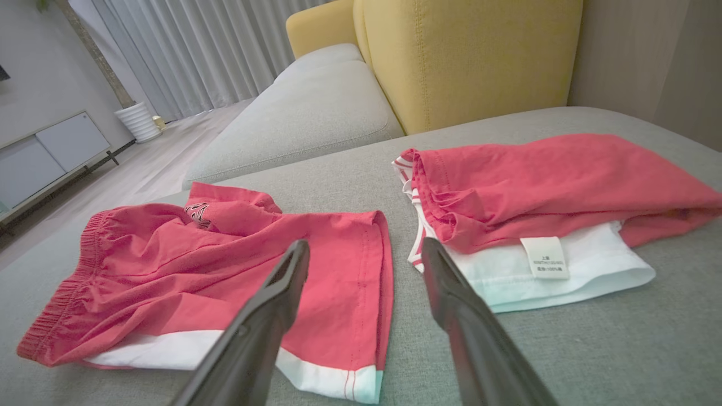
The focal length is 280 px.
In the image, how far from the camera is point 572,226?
192 millimetres

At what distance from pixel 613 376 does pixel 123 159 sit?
136.42 inches

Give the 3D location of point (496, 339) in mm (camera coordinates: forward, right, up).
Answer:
(65, 32, -27)

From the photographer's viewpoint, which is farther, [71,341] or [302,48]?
[302,48]

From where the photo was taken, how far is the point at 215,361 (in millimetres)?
60

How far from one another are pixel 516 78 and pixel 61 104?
351.1 cm

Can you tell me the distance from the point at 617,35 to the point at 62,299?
2.528ft

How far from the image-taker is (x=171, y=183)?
168.6 cm

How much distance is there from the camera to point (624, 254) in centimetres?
16.9

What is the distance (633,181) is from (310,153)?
1.790ft

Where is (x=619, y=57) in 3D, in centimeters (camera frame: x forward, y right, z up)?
(42.2, 41.1, 26.9)

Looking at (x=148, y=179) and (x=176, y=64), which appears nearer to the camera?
(x=148, y=179)

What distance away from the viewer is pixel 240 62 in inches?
129.50

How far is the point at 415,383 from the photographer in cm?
16.0

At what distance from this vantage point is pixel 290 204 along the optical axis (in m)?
0.33

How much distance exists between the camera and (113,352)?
20.4cm

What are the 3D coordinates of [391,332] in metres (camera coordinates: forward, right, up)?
(0.184, 0.020, -0.071)

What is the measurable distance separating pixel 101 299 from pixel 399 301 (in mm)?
249

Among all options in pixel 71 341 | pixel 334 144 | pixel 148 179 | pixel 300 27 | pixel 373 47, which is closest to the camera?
pixel 71 341

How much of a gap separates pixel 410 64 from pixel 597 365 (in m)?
0.54

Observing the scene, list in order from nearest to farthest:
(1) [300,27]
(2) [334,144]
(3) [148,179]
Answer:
1. (2) [334,144]
2. (3) [148,179]
3. (1) [300,27]

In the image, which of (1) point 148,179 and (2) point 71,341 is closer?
(2) point 71,341

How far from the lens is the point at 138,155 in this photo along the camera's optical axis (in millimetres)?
2563
